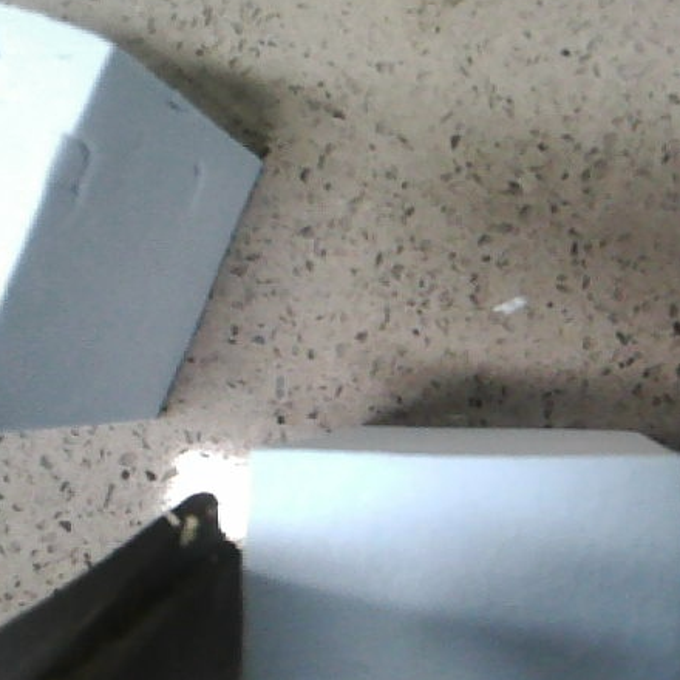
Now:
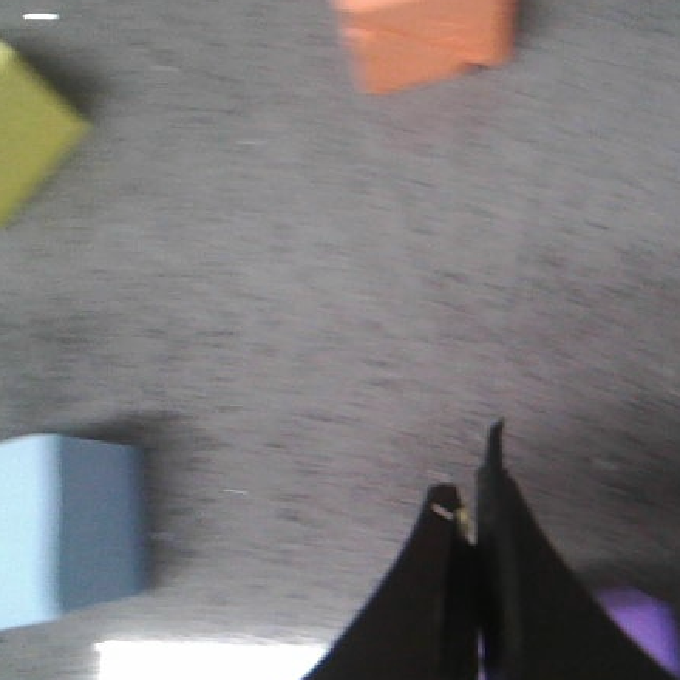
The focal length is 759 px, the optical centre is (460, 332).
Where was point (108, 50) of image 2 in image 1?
out of view
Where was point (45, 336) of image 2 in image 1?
[477, 170]
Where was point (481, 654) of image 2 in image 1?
on the gripper
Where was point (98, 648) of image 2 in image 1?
out of view
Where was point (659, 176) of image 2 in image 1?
out of view
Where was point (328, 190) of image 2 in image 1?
out of view
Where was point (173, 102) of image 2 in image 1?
out of view
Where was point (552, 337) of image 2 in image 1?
out of view
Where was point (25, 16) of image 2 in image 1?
out of view
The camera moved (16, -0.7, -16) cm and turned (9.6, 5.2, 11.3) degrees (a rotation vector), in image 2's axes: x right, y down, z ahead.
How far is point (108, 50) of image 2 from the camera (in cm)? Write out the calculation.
Match in image 1: out of view, so can't triangulate
Estimated depth ~ 35.6 cm
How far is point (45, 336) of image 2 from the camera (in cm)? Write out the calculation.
Match in image 1: (477, 170)
Lens distortion: small
Without the rotation = (477, 170) rotated by (-9.6, -5.2, -11.3) degrees = (390, 305)
Disparity in x = 390 - 45 = 345 px
Pixels from centre = 390 - 460 = -70 px
Depth = (focal length * move right - pixels from centre * move ahead) / disparity = (759 * 16 - (-70) * (-16)) / 345 = (12144 - 1120) / 345 = 11024 / 345 = 32.0 cm
